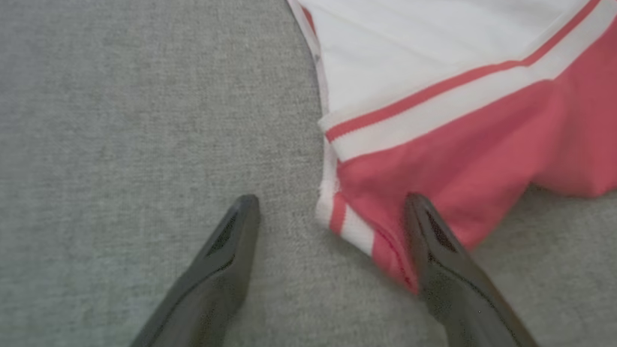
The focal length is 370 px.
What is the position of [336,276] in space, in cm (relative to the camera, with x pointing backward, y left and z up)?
(-9.2, -0.7, -2.6)

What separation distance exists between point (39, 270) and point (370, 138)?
88 millimetres

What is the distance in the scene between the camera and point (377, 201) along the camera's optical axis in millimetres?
101

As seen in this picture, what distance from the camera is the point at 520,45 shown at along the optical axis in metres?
0.142

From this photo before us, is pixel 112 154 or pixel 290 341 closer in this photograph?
pixel 290 341

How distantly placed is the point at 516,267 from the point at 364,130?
58 mm

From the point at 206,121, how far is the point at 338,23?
2.48 inches

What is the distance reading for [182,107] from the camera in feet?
0.382

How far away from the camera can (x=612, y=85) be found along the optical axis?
0.448 ft

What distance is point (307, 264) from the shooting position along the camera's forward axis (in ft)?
0.306

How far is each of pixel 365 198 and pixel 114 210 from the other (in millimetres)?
65

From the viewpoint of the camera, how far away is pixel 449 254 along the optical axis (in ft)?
0.263

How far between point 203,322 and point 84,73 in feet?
0.311

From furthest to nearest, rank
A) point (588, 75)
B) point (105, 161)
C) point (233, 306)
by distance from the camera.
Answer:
point (588, 75) > point (105, 161) > point (233, 306)

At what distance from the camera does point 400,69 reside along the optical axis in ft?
0.400

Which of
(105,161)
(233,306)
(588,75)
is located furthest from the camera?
(588,75)

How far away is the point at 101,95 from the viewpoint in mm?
116

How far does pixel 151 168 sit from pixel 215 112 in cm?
2.7

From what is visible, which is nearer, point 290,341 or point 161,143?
point 290,341

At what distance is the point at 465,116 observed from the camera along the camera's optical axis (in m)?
0.106

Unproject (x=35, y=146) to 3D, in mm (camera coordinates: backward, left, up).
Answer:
(-103, 75, 7)

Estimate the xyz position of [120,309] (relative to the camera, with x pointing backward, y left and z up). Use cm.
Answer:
(-8.3, 4.2, -3.0)

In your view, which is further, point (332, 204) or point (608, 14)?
point (608, 14)
